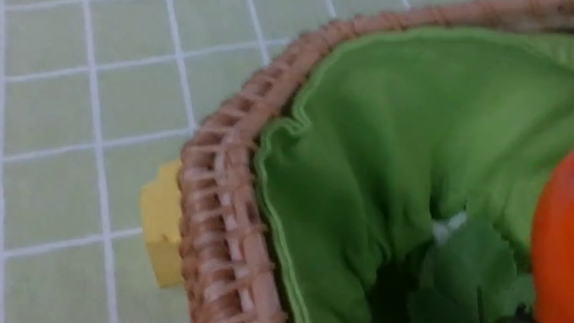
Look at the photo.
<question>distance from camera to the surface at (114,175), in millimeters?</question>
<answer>360 mm.</answer>
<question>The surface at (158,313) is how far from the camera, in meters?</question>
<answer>0.31 m.</answer>
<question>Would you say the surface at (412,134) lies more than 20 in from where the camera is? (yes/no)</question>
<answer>No.</answer>
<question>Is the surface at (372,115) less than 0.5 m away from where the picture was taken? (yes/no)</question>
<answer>Yes.</answer>
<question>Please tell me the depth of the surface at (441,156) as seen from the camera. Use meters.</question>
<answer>0.24 m.</answer>
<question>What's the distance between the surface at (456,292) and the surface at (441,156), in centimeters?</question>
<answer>5 cm.</answer>
